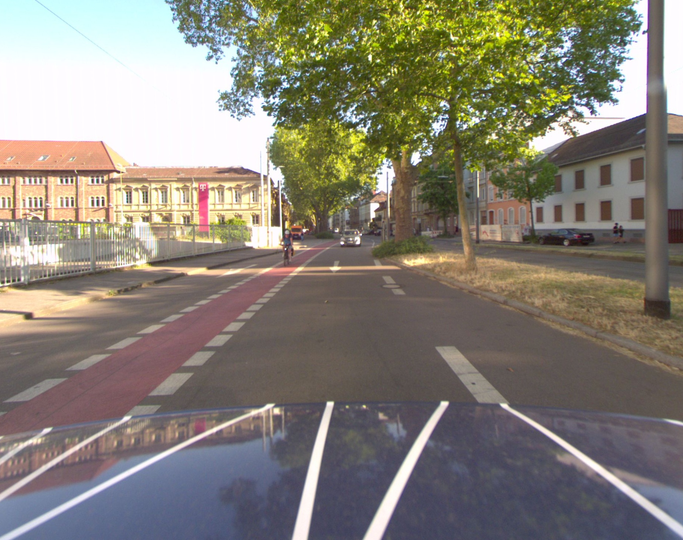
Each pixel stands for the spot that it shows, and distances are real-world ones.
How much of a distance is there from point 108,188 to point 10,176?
14.3 m

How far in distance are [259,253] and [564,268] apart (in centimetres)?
1882

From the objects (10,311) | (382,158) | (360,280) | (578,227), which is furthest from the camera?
(578,227)

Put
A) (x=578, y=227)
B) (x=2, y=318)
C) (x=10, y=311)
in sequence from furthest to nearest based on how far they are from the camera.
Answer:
(x=578, y=227)
(x=10, y=311)
(x=2, y=318)

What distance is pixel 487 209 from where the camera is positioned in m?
49.8

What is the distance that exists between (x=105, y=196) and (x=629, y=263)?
62.4 metres

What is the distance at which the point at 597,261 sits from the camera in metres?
16.3

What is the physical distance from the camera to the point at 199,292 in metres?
9.78

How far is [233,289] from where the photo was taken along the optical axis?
33.2ft

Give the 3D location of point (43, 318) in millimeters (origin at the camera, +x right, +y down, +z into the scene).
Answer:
(-6315, 1012, 7113)

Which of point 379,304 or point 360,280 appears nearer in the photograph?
point 379,304

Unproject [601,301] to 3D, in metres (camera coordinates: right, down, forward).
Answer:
(4.87, 0.56, 6.61)

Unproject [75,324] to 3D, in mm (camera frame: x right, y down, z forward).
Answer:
(-5312, 1066, 6714)

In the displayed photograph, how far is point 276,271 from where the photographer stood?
14.2m

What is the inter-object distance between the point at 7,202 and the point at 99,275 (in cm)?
5753

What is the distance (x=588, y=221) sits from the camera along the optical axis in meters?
33.2

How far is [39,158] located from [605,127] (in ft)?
255

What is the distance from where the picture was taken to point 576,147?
3656 centimetres

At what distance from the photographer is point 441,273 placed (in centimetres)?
1084

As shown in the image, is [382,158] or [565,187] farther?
[565,187]

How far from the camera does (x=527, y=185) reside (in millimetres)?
33690

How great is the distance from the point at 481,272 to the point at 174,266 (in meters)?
13.6

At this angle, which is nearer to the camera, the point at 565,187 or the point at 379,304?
the point at 379,304
